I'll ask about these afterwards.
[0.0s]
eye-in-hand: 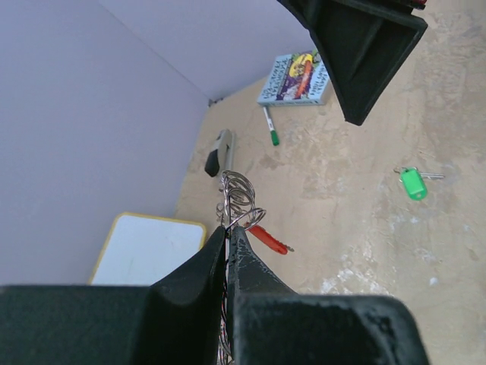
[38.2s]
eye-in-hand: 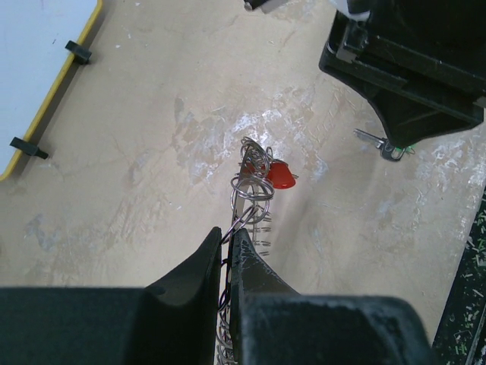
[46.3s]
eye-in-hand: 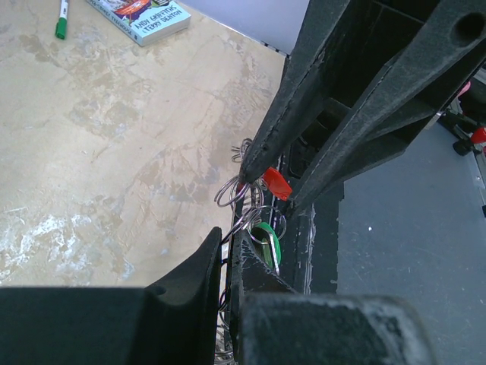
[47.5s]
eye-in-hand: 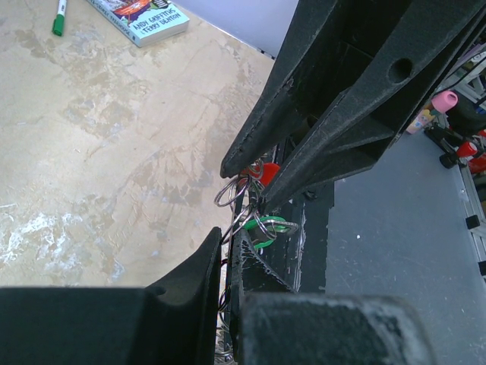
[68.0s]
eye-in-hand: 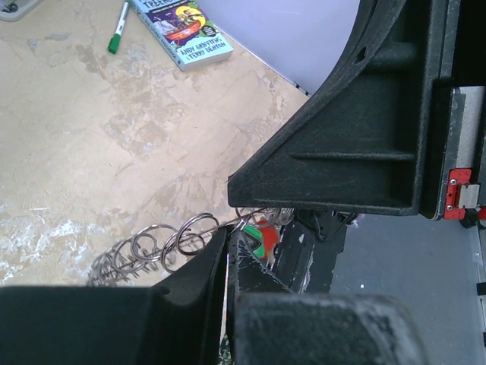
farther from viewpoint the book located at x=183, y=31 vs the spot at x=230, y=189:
the book located at x=183, y=31
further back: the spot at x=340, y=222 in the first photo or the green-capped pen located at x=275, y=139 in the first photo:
the green-capped pen located at x=275, y=139 in the first photo
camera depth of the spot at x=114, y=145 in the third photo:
41 cm
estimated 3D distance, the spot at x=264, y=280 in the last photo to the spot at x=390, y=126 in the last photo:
9 cm
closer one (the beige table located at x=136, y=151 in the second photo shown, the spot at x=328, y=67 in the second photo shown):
the spot at x=328, y=67 in the second photo shown
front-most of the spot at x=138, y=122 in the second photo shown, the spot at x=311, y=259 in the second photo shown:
the spot at x=311, y=259 in the second photo shown
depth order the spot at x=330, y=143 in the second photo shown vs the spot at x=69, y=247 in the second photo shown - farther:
the spot at x=69, y=247 in the second photo shown
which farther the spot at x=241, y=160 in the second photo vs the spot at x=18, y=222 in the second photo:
the spot at x=18, y=222 in the second photo
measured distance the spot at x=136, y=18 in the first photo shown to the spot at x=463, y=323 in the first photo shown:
90 cm
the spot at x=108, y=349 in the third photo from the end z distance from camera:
3 cm
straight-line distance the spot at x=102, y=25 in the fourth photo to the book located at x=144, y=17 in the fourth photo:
8 cm
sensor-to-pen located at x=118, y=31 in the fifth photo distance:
52 cm
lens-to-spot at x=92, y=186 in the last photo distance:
39 cm
